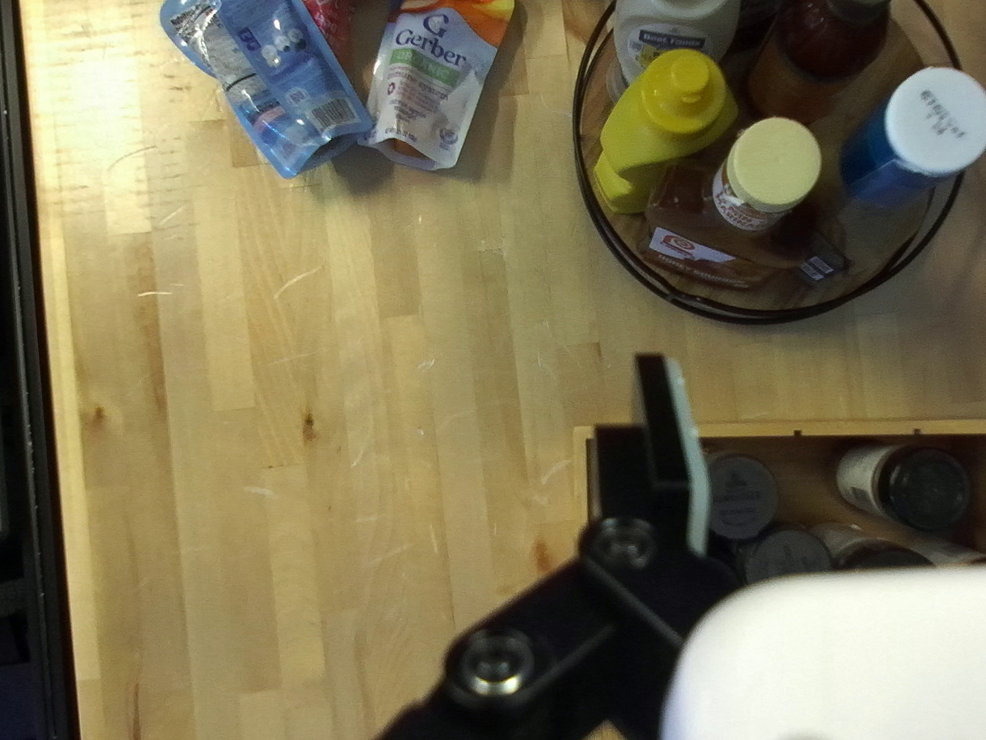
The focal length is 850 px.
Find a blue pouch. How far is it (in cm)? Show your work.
Pixel: (241, 28)
Opposite edges: (227, 97), (316, 26)
Span in pixels = √((316 - 227)² + (97 - 26)²) = 114 px
Actual span ≈ 7.1 cm
Distance = focal length · actual span / span in pixels = 850 · 7.1 / 114 = 52.9 cm
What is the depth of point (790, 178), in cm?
32.8
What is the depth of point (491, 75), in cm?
55.8
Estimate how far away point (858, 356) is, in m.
0.554
